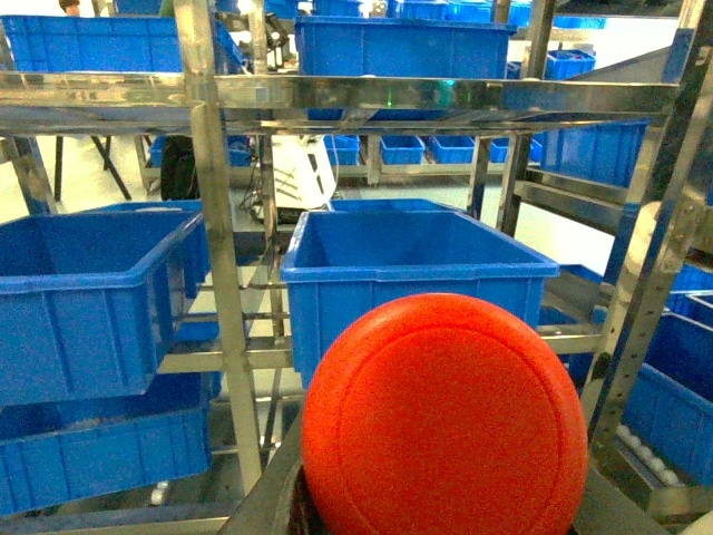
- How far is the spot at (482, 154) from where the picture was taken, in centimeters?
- 135.5 centimeters
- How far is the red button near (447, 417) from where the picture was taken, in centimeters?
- 6.3 centimeters
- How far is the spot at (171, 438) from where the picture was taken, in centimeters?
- 96.8 centimeters
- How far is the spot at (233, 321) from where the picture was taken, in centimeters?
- 69.4 centimeters
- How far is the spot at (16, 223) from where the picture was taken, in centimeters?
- 87.3 centimeters
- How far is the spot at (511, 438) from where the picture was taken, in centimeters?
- 6.3 centimeters
